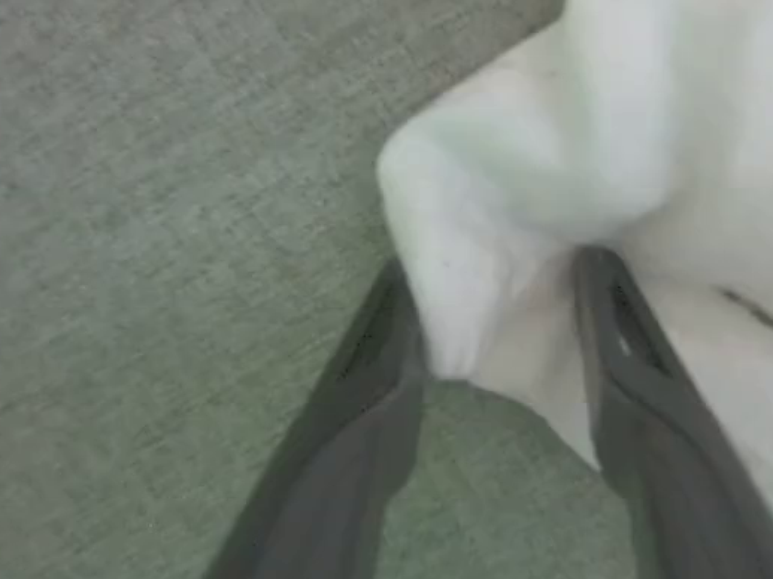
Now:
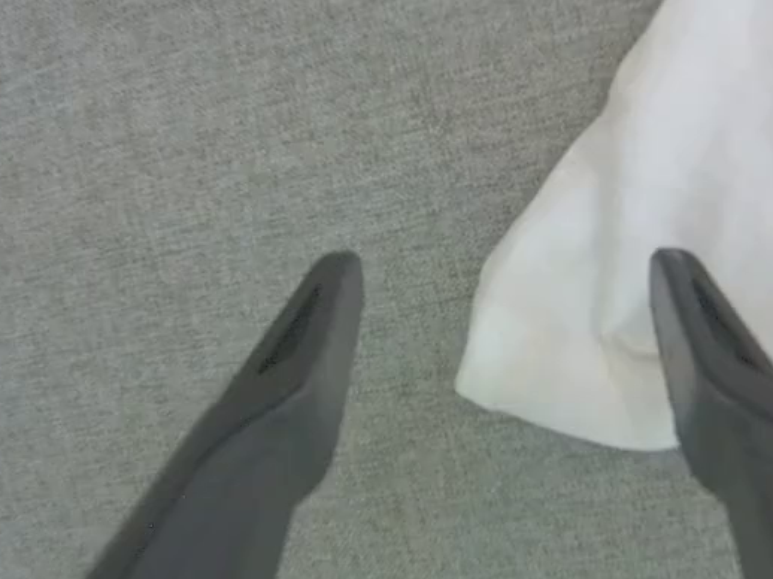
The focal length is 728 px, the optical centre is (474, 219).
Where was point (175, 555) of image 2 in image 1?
on the gripper
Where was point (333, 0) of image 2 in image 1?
out of view
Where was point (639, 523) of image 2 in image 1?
out of view
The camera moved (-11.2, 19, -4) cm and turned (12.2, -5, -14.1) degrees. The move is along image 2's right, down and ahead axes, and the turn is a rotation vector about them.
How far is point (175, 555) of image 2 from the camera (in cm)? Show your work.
In image 1: it moves with the camera, so can't triangulate
Estimated depth: about 6.3 cm
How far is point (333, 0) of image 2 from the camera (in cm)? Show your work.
In image 1: out of view, so can't triangulate
Estimated depth: about 14.5 cm
